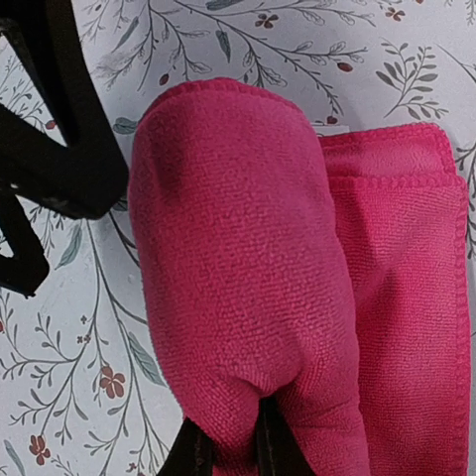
For a straight-on approach to the towel near (x=283, y=240), shift the end effector 1.1 cm to the right and 5.4 cm up.
The towel near (x=283, y=240) has a depth from the camera of 7.6 cm.
